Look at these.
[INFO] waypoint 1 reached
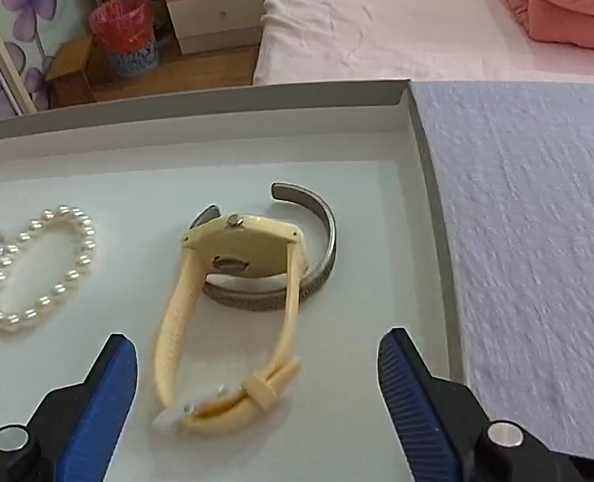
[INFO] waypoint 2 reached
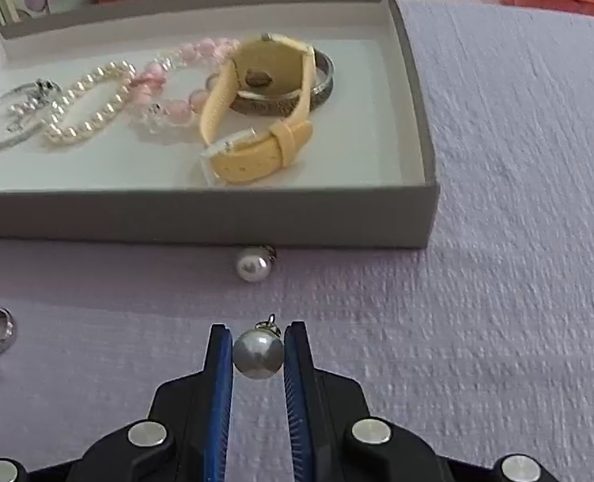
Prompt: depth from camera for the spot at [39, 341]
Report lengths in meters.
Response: 0.176 meters

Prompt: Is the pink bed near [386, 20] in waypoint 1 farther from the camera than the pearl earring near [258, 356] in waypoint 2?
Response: Yep

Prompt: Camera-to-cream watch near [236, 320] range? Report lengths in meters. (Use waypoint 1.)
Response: 0.195 meters

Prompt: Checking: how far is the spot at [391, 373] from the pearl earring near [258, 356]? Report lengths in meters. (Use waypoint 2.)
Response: 0.060 meters

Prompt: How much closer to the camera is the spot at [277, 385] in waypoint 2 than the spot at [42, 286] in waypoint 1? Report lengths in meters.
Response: 0.055 meters

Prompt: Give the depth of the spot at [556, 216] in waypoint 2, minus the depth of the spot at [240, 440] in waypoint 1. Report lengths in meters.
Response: 0.037 meters

